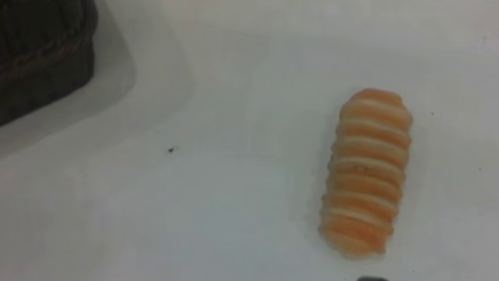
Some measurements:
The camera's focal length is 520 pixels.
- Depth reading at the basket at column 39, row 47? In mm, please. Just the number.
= 461
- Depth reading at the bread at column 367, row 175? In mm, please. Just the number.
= 420
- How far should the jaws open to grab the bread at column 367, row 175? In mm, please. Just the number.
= 63
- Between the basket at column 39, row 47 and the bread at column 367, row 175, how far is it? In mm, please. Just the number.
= 303
